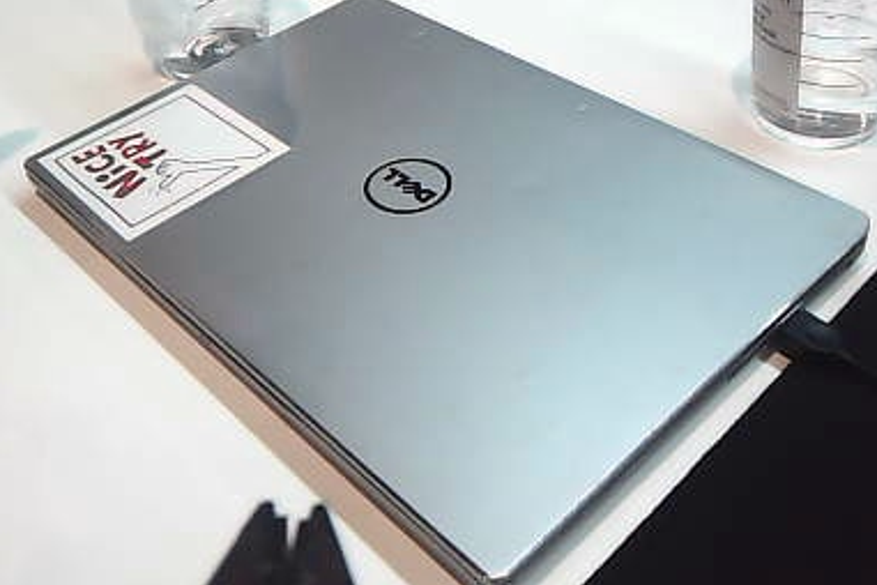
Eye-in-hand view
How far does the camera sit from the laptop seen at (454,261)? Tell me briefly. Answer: 43.2 centimeters, roughly.
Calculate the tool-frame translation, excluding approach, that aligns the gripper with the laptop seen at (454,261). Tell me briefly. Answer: Move the gripper 2.8 centimeters right and 18.7 centimeters down.
